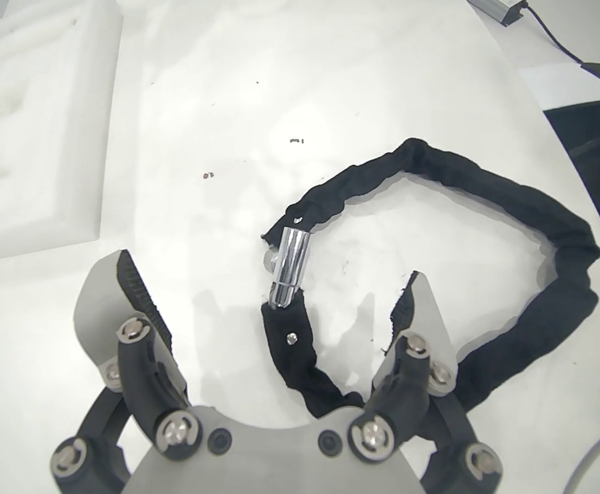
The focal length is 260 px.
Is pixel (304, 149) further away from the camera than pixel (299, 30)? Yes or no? No.
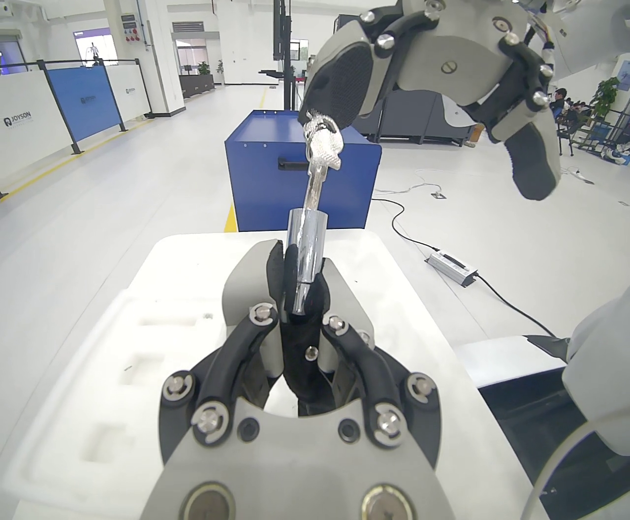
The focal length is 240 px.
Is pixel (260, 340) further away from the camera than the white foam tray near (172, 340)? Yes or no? No.
